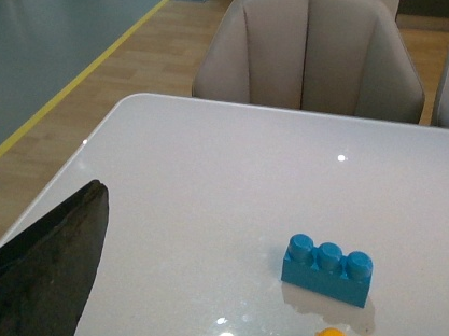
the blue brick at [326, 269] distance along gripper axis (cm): 23
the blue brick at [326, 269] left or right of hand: right
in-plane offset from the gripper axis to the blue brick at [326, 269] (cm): right by 8; down by 30
